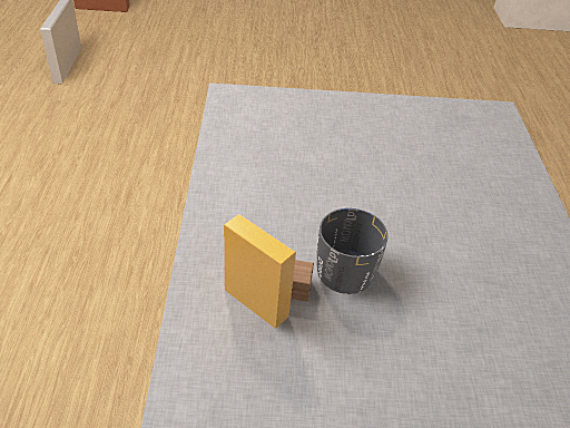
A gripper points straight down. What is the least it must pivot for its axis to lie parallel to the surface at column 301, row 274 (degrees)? around 90 deg
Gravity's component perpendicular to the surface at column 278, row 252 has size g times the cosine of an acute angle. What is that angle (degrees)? around 0 deg
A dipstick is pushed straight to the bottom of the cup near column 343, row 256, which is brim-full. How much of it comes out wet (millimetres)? around 71 millimeters
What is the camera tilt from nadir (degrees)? around 46 deg
